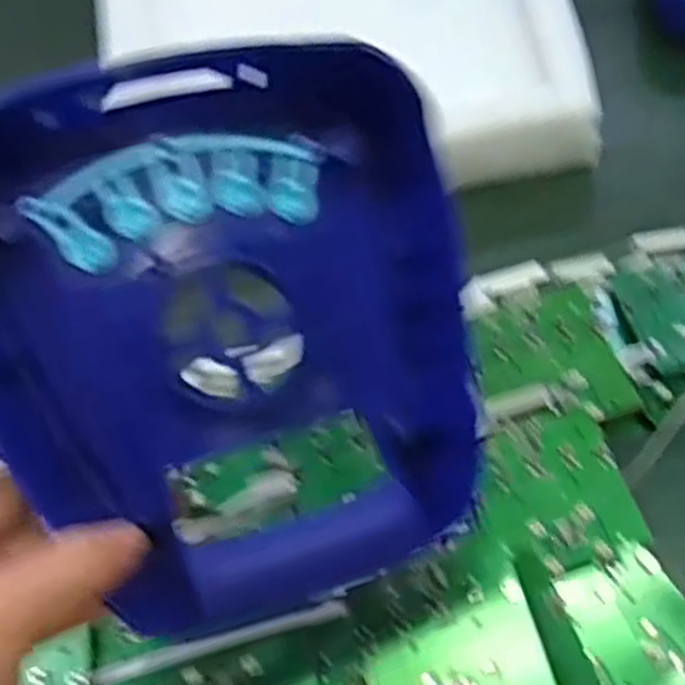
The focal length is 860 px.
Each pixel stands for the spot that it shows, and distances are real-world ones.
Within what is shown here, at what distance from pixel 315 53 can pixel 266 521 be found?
0.210 meters

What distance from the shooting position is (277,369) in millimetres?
326

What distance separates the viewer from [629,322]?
1.528 ft

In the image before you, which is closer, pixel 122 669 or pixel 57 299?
pixel 57 299

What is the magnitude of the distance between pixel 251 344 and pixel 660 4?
45.7cm

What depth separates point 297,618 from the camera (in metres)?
0.372

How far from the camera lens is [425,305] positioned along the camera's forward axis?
32.8cm

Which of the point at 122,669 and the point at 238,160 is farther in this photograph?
the point at 122,669

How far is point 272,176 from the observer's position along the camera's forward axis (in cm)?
33.3

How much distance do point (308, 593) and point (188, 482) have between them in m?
0.095

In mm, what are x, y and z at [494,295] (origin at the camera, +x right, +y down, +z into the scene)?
(84, -23, 476)

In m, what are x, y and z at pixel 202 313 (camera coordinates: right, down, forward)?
(-0.047, -0.007, 0.318)

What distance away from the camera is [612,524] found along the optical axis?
0.396 meters

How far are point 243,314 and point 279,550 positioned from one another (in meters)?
0.131

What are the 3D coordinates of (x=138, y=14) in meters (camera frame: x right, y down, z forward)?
(-0.127, -0.204, 0.635)

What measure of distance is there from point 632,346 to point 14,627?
32.3cm

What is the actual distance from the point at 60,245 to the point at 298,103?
3.73 inches

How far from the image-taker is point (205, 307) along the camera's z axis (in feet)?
1.045

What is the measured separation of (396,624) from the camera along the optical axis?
1.186ft

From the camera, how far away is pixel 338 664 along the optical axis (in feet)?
1.174
